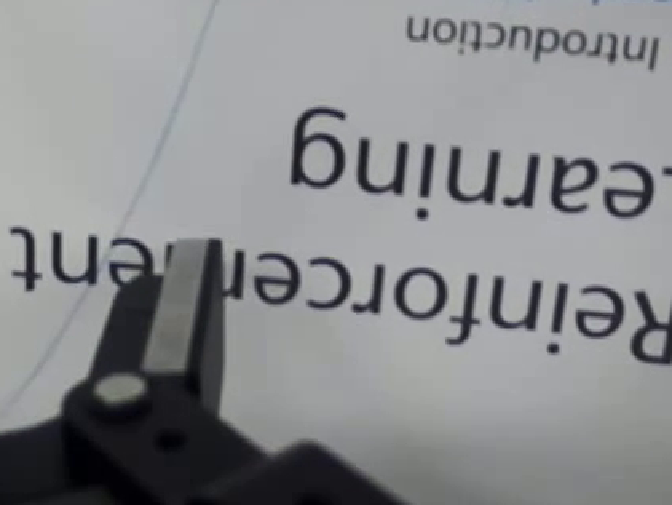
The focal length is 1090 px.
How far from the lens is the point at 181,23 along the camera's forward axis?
0.497ft

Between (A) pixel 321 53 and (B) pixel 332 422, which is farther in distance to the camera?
(B) pixel 332 422

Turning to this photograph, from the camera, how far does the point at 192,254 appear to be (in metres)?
0.148

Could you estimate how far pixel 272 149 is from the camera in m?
0.158

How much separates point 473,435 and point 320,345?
28 mm

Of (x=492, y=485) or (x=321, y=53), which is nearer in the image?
(x=321, y=53)

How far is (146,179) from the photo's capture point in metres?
0.160

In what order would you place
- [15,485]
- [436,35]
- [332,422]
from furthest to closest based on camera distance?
[332,422]
[436,35]
[15,485]

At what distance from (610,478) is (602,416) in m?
0.011

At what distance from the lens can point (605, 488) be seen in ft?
0.571

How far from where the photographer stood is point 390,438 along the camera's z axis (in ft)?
0.569

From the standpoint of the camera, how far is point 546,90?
15.2 cm

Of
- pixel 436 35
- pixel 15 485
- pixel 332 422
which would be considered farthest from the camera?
pixel 332 422

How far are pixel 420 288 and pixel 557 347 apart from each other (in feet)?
0.073

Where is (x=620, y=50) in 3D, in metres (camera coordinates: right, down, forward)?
(0.039, -0.028, 0.149)

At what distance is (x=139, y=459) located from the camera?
0.106m

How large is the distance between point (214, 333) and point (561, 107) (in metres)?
0.057

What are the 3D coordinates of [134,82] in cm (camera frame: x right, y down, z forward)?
(-2.9, -2.5, 15.5)

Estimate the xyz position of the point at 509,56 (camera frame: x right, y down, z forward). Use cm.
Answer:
(2.4, -2.7, 15.0)

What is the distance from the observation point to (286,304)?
0.545ft

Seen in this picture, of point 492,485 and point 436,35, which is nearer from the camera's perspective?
point 436,35

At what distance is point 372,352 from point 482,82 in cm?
4.5

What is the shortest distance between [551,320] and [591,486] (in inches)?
1.13
